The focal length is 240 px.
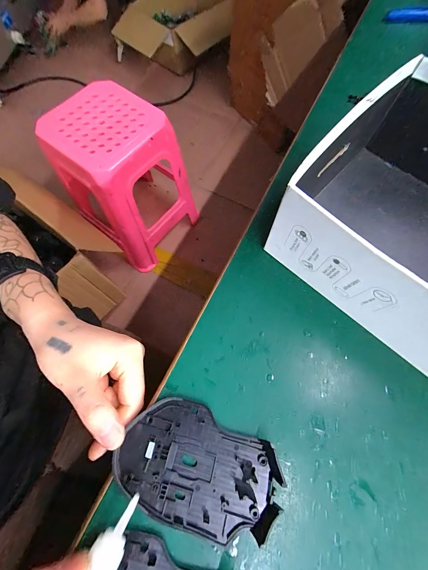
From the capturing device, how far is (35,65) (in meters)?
1.39

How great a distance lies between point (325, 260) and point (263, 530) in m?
0.18

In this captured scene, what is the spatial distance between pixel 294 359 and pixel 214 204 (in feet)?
3.56

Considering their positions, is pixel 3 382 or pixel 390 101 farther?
pixel 3 382

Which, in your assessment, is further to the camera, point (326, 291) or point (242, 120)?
point (242, 120)

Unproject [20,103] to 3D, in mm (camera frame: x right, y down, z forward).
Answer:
(-1109, -1046, 1373)

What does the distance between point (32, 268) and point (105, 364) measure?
0.484 ft

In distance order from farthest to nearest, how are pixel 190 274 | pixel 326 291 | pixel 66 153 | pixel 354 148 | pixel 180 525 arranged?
1. pixel 190 274
2. pixel 66 153
3. pixel 354 148
4. pixel 326 291
5. pixel 180 525

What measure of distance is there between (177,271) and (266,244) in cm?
83.8

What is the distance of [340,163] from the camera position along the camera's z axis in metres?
0.24

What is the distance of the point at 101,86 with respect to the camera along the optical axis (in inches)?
27.61

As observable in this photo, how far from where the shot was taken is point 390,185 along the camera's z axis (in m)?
0.26

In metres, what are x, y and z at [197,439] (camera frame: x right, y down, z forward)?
(-0.013, 0.115, 0.178)

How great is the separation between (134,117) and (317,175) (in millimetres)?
680

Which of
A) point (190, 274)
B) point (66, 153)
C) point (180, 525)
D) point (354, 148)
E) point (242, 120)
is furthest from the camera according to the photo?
point (242, 120)

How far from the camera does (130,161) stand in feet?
2.17

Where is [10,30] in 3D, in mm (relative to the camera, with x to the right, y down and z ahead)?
(-1102, -1376, 1293)

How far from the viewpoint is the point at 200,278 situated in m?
1.01

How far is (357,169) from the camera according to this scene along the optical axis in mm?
272

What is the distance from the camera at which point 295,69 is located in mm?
732

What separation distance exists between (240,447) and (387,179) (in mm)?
305

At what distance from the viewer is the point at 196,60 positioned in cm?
132.7

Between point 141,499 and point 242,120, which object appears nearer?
point 141,499
